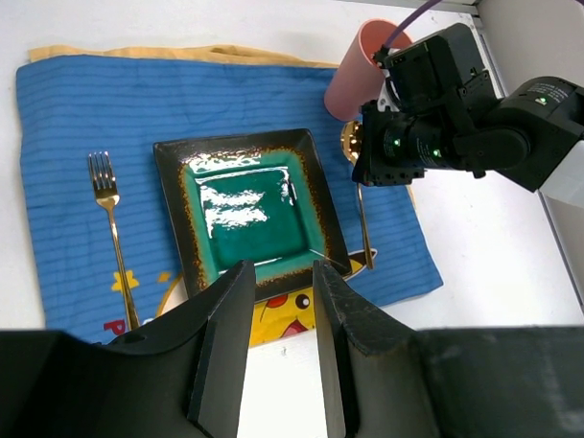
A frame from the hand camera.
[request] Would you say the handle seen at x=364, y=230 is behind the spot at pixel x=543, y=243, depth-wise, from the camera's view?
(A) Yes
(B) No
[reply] B
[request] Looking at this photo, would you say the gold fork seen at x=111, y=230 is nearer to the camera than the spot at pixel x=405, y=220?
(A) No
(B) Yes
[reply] B
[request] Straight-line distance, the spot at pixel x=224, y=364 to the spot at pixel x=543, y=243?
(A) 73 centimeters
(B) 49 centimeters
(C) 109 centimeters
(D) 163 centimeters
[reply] A
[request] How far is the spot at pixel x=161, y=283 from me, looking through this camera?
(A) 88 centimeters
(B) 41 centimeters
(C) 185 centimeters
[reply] B
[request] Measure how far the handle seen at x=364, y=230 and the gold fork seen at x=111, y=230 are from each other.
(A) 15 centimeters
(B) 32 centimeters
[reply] B
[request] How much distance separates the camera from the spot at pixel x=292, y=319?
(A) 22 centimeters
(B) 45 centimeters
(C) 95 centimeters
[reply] B
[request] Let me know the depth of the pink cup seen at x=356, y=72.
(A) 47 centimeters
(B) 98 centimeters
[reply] A
